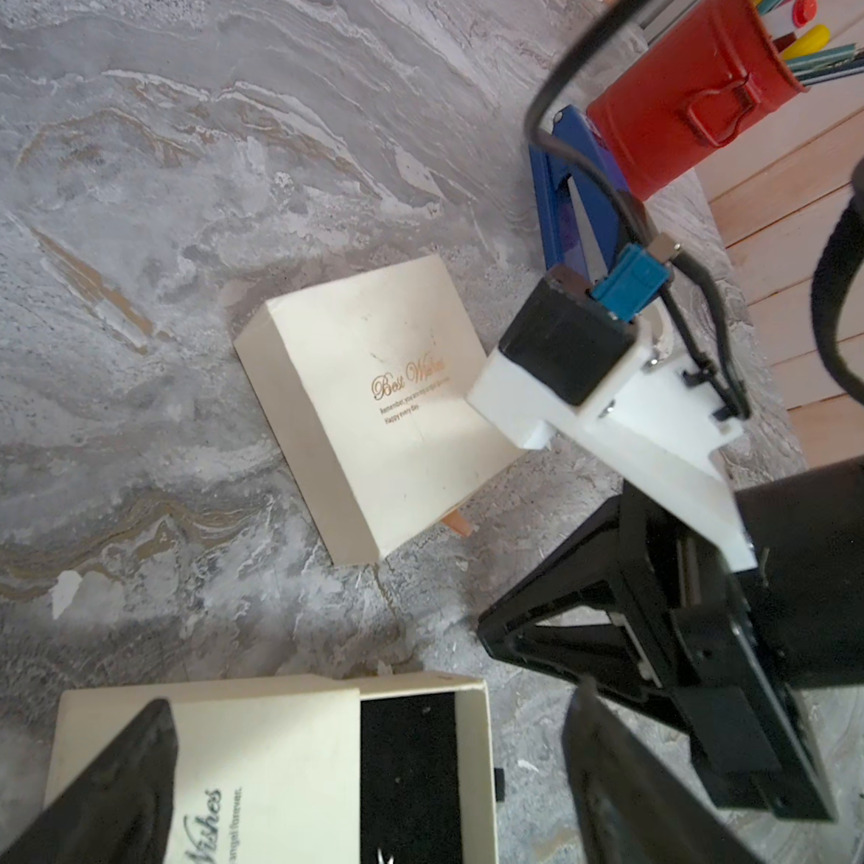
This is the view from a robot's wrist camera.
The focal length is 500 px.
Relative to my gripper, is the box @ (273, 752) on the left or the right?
left
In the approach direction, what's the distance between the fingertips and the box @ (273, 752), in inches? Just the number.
0.8
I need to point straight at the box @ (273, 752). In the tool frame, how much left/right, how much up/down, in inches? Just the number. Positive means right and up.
(-1.0, -1.7)
